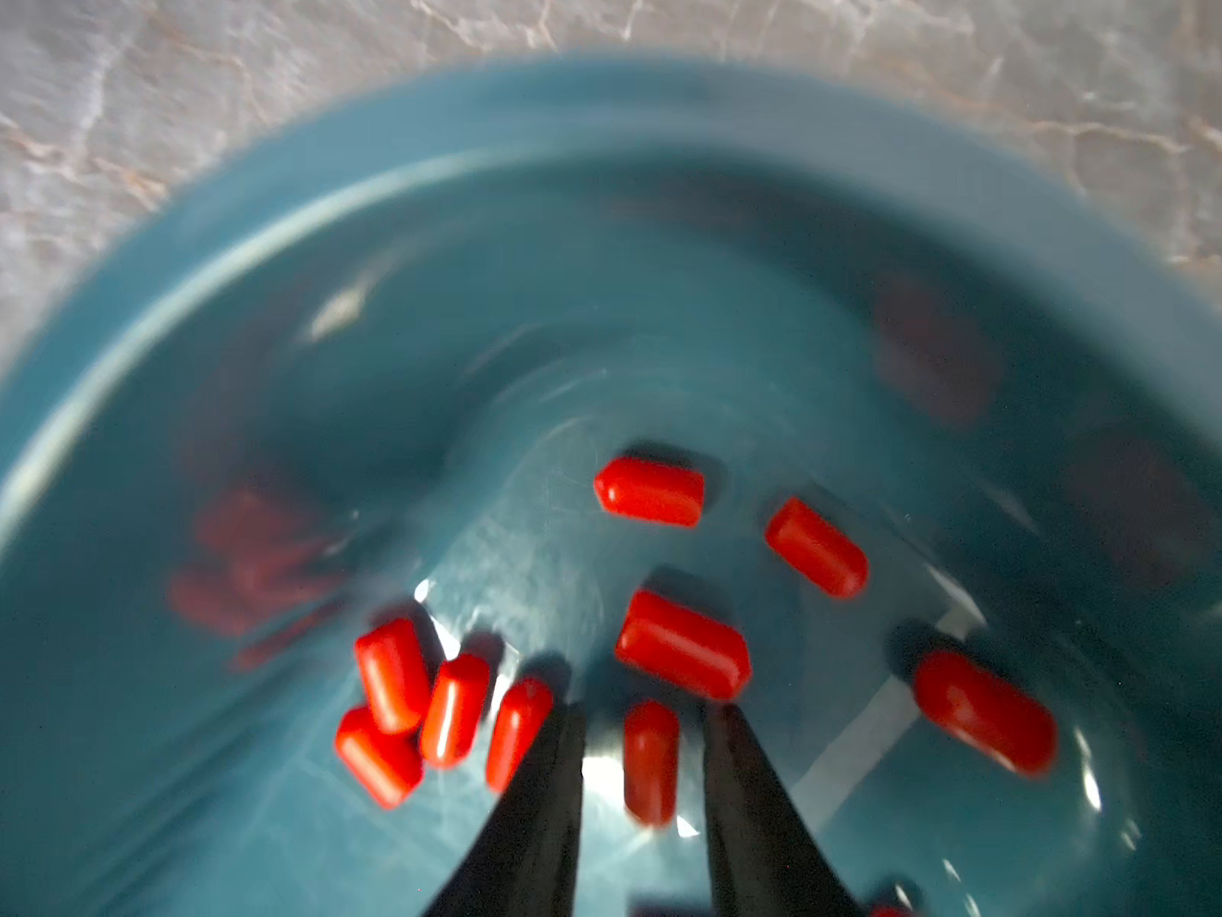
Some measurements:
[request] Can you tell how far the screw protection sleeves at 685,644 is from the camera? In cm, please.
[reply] 9.1
